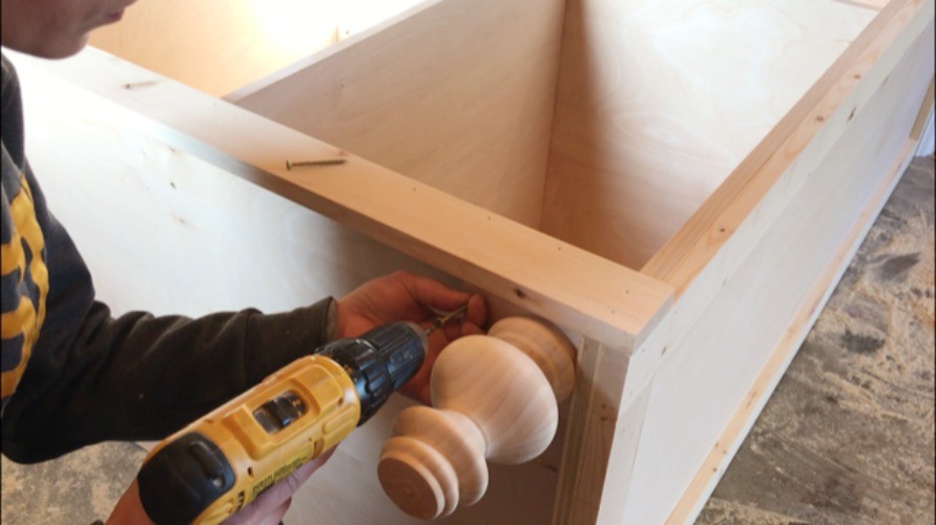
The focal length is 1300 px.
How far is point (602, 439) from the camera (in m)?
0.898
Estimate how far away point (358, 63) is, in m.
1.284
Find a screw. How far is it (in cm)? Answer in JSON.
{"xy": [315, 163], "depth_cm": 97.1}
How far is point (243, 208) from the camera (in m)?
1.005
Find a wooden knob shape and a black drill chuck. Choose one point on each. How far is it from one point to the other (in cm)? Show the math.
Wooden knob shape: at (478, 416), depth: about 85.9 cm
Black drill chuck: at (379, 361), depth: about 87.1 cm
Offset across the image: about 7.5 cm
Depth offset = 87.1 - 85.9 = 1.2 cm
Total distance = sqrt(offset across the image^2 + depth offset^2) = sqrt(7.5^2 + 1.2^2) = 7.6 cm
